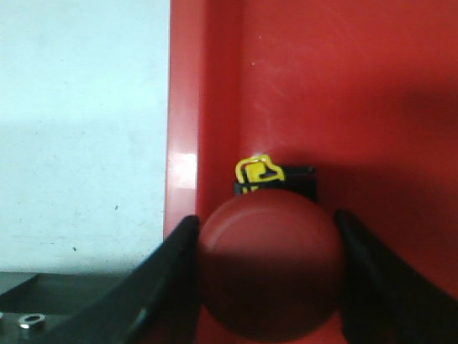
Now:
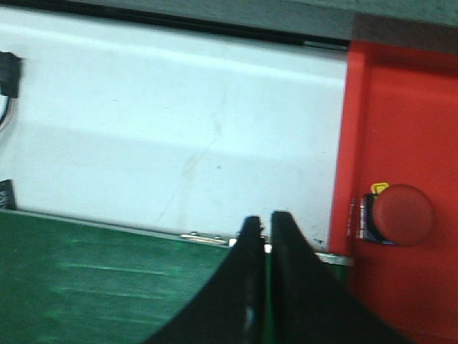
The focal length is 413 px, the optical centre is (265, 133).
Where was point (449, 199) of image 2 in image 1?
[414, 149]
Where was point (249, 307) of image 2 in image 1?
on the gripper
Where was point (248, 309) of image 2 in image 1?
on the gripper
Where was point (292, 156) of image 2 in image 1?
[116, 108]
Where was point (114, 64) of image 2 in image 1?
out of view
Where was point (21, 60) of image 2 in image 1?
out of view
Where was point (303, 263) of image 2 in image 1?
on the gripper
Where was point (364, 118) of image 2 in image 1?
[238, 13]
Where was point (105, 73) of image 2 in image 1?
out of view
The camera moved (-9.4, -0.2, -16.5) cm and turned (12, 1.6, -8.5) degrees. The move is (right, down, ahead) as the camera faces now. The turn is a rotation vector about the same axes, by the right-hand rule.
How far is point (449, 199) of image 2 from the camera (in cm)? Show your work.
In image 1: (414, 149)
Lens distortion: small
Without the rotation = (414, 149) rotated by (-12, -1.6, 8.5) degrees = (396, 259)
Shift in y = 259 - 199 = 60 px
Pixels from centre = 259 - 133 = 126 px
Depth = (focal length * move down - pixels from centre * move ahead) / shift = (413 * (-0.2) - 126 * (-16.5)) / 60 = (-82.6 - (-2079)) / 60 = 1996.4 / 60 = 33.3 cm
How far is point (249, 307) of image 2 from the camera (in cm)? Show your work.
In image 1: it moves with the camera, so can't triangulate
Depth ≈ 7.0 cm
